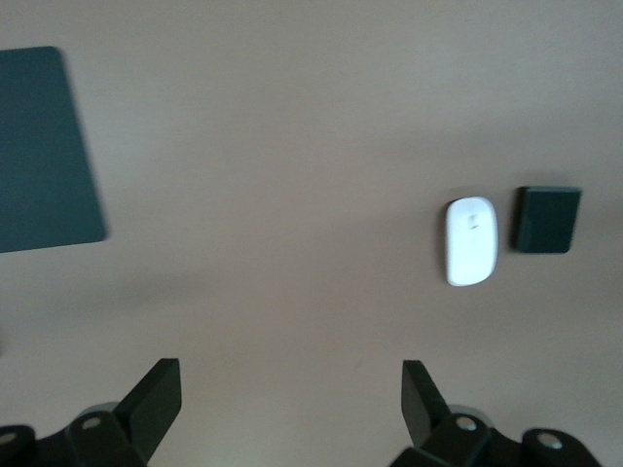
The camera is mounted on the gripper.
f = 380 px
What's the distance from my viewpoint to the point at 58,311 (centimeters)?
45.4 cm
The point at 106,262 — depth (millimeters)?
443 mm
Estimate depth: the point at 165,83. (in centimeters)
39.8 cm
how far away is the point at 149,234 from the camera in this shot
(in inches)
17.3 in
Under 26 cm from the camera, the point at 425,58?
no
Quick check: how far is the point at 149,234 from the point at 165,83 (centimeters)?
17.0 cm
